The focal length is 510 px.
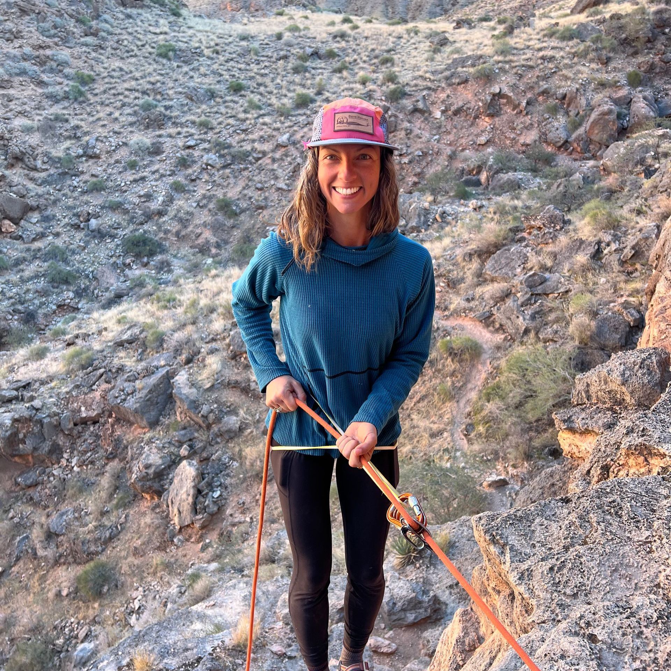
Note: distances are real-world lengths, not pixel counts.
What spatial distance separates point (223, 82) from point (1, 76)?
7221 mm

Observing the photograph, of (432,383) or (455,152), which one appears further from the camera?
(455,152)

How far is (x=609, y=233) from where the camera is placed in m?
6.69

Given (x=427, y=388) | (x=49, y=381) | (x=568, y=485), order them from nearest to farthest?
(x=568, y=485), (x=427, y=388), (x=49, y=381)

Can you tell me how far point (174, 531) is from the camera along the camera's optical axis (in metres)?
5.91

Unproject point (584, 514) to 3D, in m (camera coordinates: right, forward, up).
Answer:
(0.80, 1.66, -0.58)

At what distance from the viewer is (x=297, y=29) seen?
2183 centimetres

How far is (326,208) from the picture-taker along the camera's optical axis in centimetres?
172

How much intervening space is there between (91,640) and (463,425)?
13.9 feet

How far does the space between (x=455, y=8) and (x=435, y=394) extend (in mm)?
34852

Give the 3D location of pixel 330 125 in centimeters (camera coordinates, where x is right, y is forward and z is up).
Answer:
(-2, 158, 64)

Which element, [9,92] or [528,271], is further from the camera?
[9,92]

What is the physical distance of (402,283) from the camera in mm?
1732

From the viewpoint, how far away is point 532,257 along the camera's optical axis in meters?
7.02

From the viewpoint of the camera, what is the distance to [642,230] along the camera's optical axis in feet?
19.9

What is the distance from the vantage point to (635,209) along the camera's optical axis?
7047mm

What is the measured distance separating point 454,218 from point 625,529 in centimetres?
1005

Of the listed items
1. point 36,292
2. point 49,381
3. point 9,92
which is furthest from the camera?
point 9,92

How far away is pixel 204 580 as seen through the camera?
4.57m

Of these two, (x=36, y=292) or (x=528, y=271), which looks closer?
(x=528, y=271)

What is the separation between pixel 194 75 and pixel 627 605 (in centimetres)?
2129

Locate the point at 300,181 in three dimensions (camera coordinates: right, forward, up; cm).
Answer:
(-12, 171, 51)

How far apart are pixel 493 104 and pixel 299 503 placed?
51.6 ft
